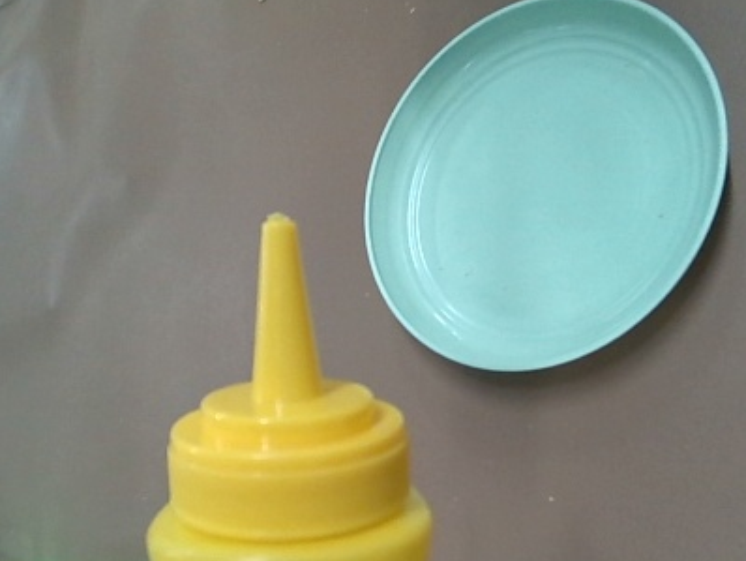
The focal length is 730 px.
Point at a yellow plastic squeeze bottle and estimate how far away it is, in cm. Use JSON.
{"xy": [289, 539], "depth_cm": 9.2}
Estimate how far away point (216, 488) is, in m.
0.093
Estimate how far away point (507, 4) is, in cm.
42.5
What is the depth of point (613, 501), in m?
0.346
